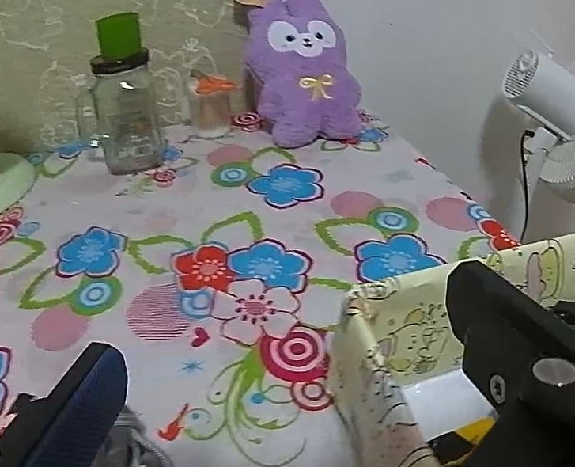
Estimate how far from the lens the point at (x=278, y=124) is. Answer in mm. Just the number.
601
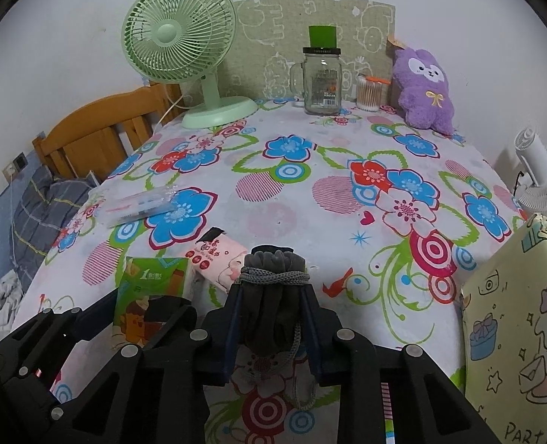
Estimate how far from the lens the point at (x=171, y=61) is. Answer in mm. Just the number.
291
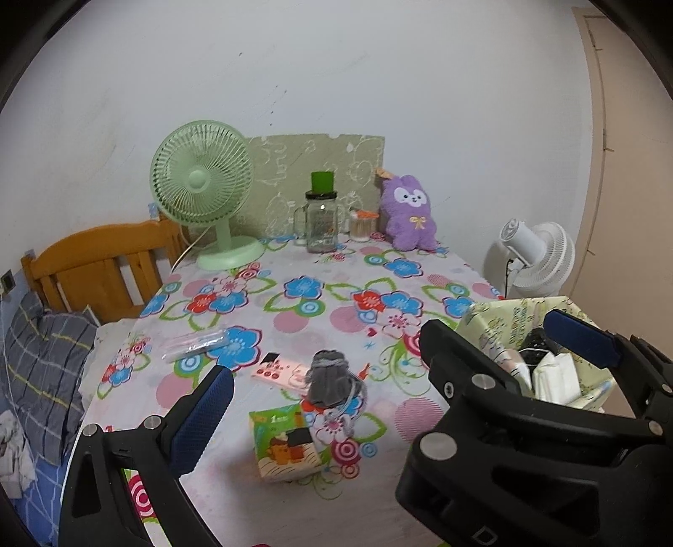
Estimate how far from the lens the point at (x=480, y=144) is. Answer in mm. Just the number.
635
